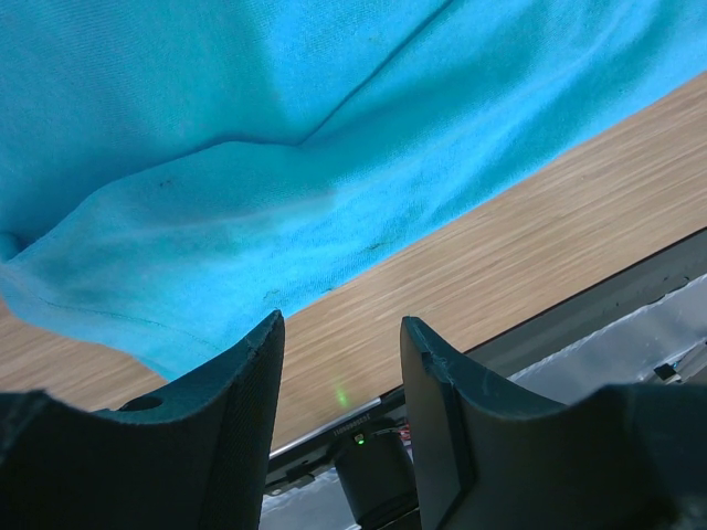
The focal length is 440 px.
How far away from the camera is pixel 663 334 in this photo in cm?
60.0

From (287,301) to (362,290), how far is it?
47mm

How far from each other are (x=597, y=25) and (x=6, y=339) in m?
0.246

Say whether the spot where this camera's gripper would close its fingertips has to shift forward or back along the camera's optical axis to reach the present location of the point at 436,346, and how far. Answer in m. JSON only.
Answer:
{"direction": "back", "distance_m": 0.038}

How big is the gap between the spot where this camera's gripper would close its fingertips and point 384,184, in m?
0.058

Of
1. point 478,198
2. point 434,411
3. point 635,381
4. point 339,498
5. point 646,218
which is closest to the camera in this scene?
point 434,411

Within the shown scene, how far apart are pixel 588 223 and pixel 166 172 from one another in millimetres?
259

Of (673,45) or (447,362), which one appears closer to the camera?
(447,362)

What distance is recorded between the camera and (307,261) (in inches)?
7.43

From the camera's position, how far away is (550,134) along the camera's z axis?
0.185m

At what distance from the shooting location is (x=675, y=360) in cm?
81.3

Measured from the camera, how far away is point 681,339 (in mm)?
686

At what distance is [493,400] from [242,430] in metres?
0.049

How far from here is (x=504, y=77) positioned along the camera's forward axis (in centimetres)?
15.5

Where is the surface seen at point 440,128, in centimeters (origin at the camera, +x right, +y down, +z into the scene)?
(3.1, -5.0, 15.7)

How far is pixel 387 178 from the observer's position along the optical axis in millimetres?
168

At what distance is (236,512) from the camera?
0.269 feet

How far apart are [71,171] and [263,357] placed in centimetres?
7.9

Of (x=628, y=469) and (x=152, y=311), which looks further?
(x=152, y=311)

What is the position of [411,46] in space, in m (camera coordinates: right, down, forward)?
(0.018, -0.071, 0.139)

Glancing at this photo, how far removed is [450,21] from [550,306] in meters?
0.286

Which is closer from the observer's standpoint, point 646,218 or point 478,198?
point 478,198

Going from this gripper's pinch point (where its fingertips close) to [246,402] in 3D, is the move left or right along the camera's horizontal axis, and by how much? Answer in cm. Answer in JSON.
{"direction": "left", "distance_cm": 1.9}

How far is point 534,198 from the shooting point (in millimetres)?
233

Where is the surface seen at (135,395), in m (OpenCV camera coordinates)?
(-0.111, 0.065, 0.219)

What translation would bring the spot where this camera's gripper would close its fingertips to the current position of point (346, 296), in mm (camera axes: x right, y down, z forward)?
(-1, -3, 80)

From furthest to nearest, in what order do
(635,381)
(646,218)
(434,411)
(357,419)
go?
(635,381), (357,419), (646,218), (434,411)
